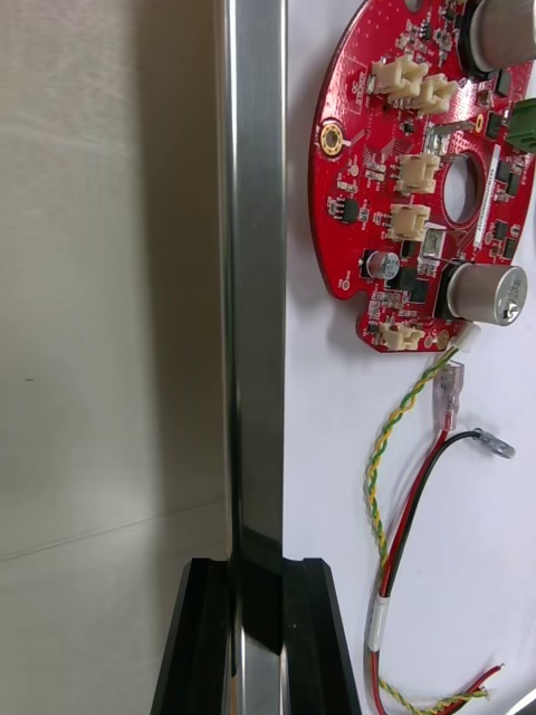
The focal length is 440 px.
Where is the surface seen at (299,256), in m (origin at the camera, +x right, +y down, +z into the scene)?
(0.011, -0.028, 0.123)

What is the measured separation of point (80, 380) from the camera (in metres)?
0.102

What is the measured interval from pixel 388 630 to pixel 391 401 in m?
0.106

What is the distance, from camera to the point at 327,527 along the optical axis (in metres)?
0.158

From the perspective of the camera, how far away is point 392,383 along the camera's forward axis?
150 mm

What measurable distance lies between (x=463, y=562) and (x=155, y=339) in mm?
176

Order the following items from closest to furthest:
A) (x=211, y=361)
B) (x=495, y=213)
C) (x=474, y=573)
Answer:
(x=211, y=361), (x=495, y=213), (x=474, y=573)

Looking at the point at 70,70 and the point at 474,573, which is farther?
the point at 474,573

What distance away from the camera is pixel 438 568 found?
0.618 ft

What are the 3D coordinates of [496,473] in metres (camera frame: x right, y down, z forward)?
(0.103, 0.050, 0.189)

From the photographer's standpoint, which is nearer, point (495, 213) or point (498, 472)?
point (495, 213)

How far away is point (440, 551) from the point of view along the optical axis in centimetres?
18.6

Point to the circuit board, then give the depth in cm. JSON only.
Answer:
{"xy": [390, 200], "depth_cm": 12.4}

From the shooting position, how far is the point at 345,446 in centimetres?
14.9

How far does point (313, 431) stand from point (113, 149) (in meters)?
0.097

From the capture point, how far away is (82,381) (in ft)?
0.334

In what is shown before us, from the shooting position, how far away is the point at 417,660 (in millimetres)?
200

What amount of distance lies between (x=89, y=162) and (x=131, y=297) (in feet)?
0.097
